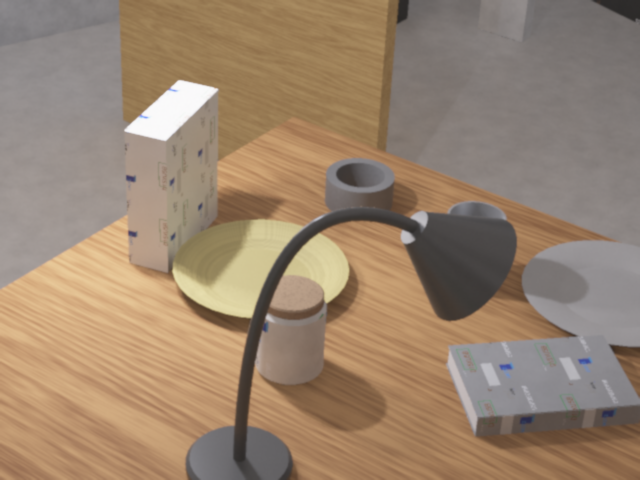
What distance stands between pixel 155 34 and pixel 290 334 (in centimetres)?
221.1

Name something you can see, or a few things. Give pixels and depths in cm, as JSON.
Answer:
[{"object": "plate", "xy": [245, 260], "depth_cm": 199.1}, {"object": "box", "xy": [171, 174], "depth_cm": 189.0}]

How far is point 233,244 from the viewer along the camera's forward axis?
79.39 inches

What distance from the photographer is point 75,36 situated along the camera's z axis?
4.48 m

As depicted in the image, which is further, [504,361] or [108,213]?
[108,213]

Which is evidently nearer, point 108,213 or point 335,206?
point 335,206

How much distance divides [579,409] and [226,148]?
2222 mm

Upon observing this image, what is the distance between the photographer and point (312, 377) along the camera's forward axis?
69.41 inches

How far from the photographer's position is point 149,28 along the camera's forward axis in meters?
3.78

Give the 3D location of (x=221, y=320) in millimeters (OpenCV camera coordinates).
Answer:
(-133, 109, 1873)

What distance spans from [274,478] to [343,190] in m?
0.61

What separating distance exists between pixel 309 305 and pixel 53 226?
1930 millimetres

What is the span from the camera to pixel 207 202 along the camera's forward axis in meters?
2.04

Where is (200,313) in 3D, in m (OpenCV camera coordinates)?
(-0.163, 0.100, 1.884)

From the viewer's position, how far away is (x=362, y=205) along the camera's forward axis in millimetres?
2093

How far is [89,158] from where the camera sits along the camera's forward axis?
3.82 metres

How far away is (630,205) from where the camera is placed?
147.20 inches
